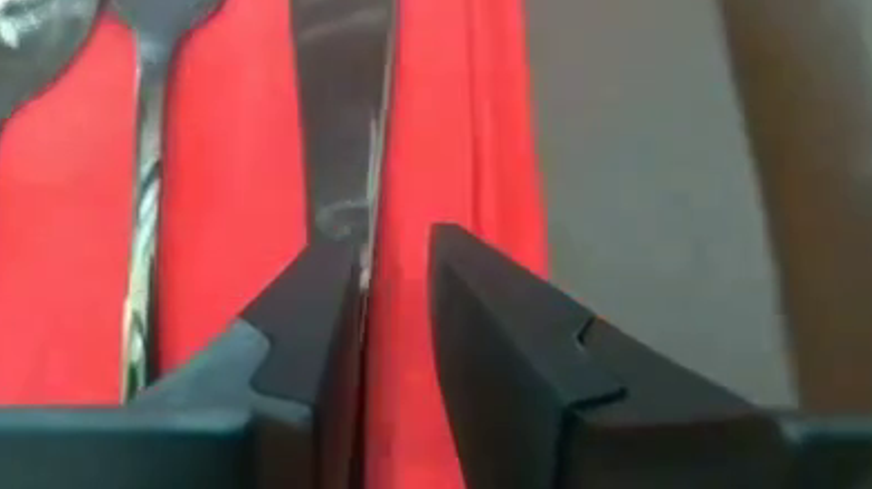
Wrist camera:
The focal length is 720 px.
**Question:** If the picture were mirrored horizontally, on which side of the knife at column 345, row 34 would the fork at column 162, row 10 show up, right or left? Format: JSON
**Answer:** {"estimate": "right"}

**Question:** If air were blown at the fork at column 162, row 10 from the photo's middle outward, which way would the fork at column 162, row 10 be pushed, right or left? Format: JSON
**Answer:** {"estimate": "left"}

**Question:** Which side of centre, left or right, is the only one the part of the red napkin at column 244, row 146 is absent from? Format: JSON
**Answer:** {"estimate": "right"}

